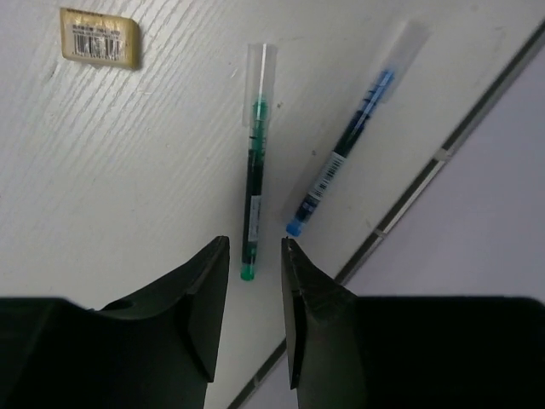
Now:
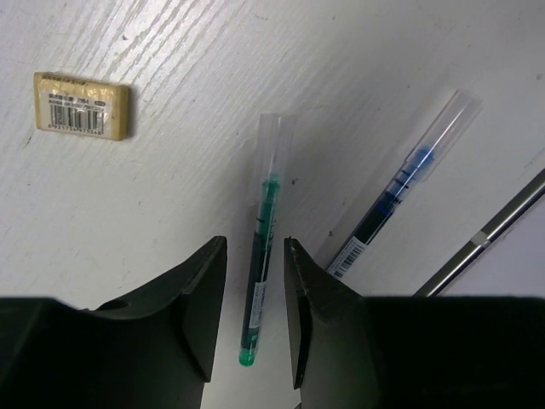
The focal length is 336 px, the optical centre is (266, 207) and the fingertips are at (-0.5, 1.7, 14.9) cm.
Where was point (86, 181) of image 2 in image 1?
[102, 109]
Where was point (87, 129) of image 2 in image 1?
[105, 56]
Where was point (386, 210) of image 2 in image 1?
[359, 126]
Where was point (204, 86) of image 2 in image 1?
[201, 22]
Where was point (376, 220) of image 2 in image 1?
[352, 136]
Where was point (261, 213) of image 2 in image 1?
[254, 131]
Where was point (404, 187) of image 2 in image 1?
[374, 104]
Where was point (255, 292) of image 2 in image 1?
[252, 205]
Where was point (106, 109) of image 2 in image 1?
[120, 37]
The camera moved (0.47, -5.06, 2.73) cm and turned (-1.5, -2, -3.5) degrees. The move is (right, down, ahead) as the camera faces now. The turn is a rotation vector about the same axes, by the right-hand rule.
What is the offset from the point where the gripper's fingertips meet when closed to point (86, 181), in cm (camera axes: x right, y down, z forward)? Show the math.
Match in image 1: (102, 109)
Lens distortion: small
With the camera's turn undone = (102, 109) rotated by (1.5, 2, 3.5) degrees = (121, 92)
Disparity in y = 92 - 181 = -89 px
Pixels from centre = 92 - 207 = -115 px
Depth = (focal length * move down - pixels from centre * move ahead) / disparity = (336 * (-5.06) - (-115) * 2.73) / (-89) = (-1700.16 - (-313.95)) / (-89) = -1386.21 / (-89) = 15.6 cm
Right of the camera = (x - centre x) * depth / focal length = (86 - 266) * 15.6 / 336 = -8.4 cm
Down from the camera = (y - centre y) * depth / focal length = (181 - 207) * 15.6 / 336 = -1.2 cm
From the fingertips = (right, down, depth) - fingertips = (-8.4, -1.2, 15.6) - (-0.5, 1.7, 14.9) = (-7.9, -2.9, 0.7) cm
If I closed now, would that point be between the fingertips? no
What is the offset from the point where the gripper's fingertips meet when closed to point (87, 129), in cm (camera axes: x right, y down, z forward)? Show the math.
Match in image 1: (105, 56)
Lens distortion: small
With the camera's turn undone = (105, 56) rotated by (1.5, 2, 3.5) degrees = (127, 39)
Disparity in y = 39 - 129 = -90 px
Pixels from centre = 39 - 207 = -168 px
Depth = (focal length * move down - pixels from centre * move ahead) / disparity = (336 * (-5.06) - (-168) * 2.73) / (-90) = (-1700.16 - (-458.64)) / (-90) = -1241.52 / (-90) = 13.8 cm
Right of the camera = (x - centre x) * depth / focal length = (87 - 266) * 13.8 / 336 = -7.4 cm
Down from the camera = (y - centre y) * depth / focal length = (129 - 207) * 13.8 / 336 = -3.2 cm
From the fingertips = (right, down, depth) - fingertips = (-7.4, -3.2, 13.8) - (-0.5, 1.7, 14.9) = (-6.9, -4.9, -1.1) cm
If I closed now, would that point be between the fingertips? no
